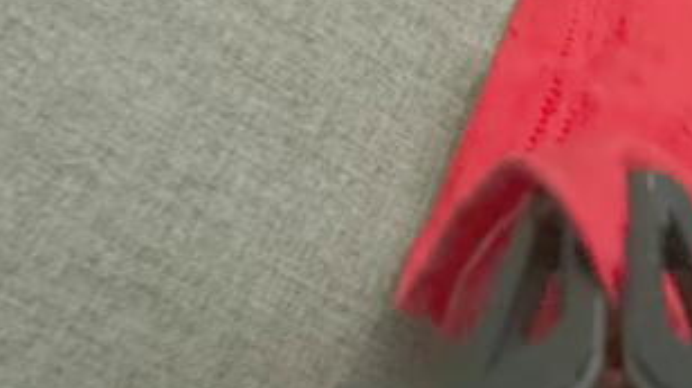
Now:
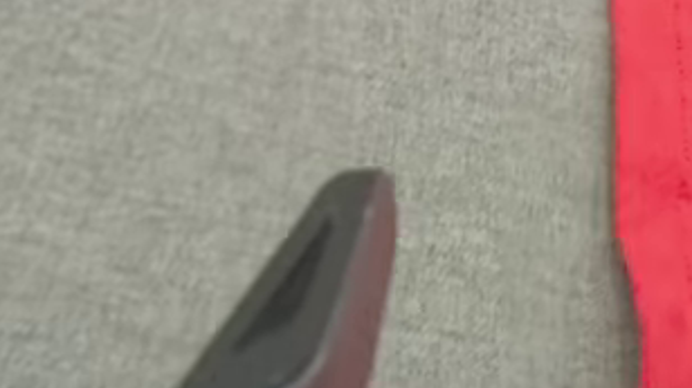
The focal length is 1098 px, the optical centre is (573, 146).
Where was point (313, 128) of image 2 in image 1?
out of view
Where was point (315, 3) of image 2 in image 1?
out of view
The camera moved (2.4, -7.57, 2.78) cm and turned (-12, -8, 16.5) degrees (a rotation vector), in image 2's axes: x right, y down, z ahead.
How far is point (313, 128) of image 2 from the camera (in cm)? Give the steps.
In image 1: out of view, so can't triangulate
Depth ≈ 17.9 cm
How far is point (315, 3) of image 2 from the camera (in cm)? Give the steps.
In image 1: out of view, so can't triangulate
Depth ≈ 19.2 cm
